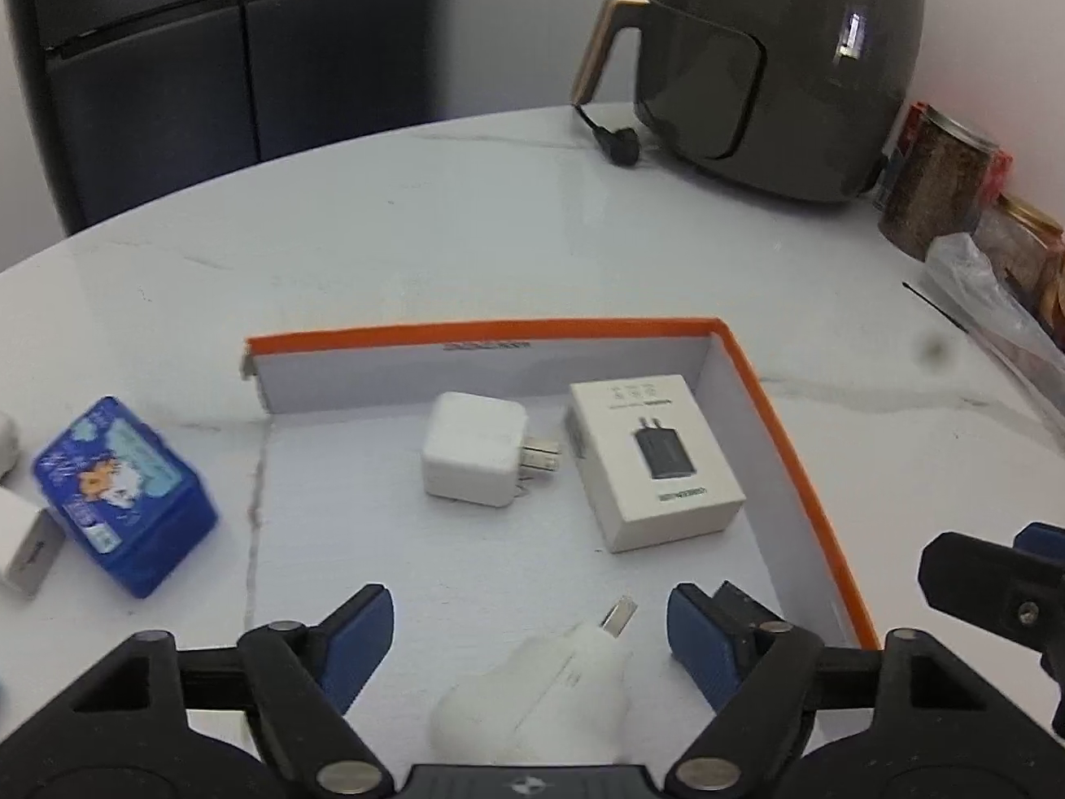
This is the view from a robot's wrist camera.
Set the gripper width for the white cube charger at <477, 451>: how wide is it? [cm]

About 5.8cm, judging by the image.

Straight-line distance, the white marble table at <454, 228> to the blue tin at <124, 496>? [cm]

Roughly 28.8cm.

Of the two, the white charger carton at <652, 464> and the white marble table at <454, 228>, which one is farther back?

I think the white marble table.

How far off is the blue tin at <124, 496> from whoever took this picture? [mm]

Estimated at 211mm.

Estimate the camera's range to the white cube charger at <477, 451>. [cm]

Looks like 24.5cm.

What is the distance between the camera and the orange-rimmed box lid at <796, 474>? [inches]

Estimated at 9.2in.

